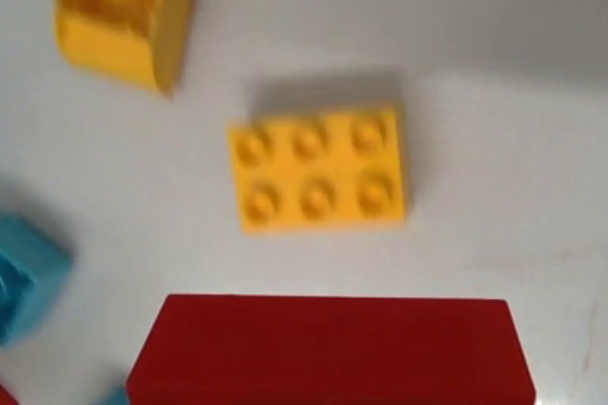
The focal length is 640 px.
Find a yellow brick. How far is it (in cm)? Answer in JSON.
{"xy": [322, 171], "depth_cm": 17.4}
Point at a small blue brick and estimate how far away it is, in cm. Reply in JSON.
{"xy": [5, 274], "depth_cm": 20.7}
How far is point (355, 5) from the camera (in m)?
0.180
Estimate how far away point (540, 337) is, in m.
0.191
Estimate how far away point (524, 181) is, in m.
0.181
